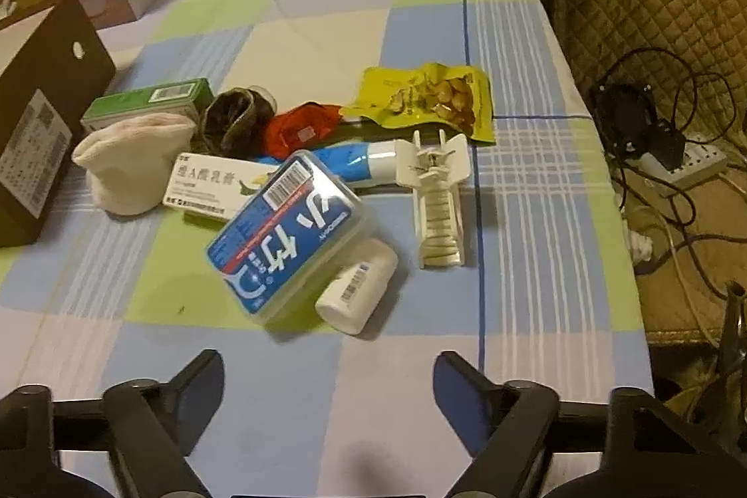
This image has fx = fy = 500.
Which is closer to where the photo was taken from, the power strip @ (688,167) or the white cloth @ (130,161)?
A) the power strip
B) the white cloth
B) the white cloth
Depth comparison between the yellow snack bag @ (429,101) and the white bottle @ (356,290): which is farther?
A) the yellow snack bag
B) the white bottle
A) the yellow snack bag
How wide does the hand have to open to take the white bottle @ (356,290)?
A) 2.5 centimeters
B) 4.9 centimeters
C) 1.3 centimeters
A) 2.5 centimeters
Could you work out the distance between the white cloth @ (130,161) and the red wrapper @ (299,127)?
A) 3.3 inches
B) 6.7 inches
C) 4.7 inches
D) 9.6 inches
C) 4.7 inches
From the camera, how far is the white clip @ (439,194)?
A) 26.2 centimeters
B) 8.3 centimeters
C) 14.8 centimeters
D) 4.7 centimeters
A) 26.2 centimeters
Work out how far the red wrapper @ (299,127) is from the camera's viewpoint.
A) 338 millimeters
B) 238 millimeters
A) 338 millimeters
